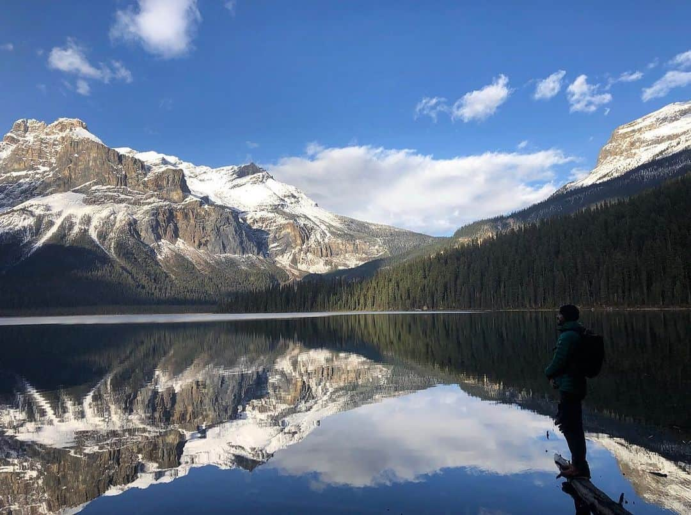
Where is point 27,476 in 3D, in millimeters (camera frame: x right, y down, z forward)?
(-8653, 5965, 13492)

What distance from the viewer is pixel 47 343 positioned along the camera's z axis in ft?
203

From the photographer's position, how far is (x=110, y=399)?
2434 cm

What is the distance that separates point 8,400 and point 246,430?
606 inches

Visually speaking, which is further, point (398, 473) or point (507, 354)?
point (507, 354)

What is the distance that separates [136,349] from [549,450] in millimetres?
45654

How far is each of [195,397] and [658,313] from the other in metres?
78.4

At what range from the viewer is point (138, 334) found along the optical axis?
251 feet

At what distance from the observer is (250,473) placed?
13.4 m

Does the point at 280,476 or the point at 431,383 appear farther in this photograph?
the point at 431,383

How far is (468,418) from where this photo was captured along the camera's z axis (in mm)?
18344

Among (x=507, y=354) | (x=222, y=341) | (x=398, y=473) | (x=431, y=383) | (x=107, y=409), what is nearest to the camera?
(x=398, y=473)

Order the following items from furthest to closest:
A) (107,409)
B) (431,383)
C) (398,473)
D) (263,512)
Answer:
1. (431,383)
2. (107,409)
3. (398,473)
4. (263,512)

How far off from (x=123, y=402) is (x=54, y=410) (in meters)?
2.84

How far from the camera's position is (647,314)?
7750 cm

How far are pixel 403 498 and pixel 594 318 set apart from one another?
239 ft

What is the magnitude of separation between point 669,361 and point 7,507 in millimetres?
29703

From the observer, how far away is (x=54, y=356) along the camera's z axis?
154 ft

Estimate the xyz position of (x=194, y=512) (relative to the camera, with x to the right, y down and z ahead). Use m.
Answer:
(-3.28, 5.54, 10.80)

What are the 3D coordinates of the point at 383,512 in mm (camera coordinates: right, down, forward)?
(801, 5359, 10445)

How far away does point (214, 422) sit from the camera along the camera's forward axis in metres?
19.1

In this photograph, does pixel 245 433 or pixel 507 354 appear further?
pixel 507 354

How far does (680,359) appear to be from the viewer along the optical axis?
2739 cm
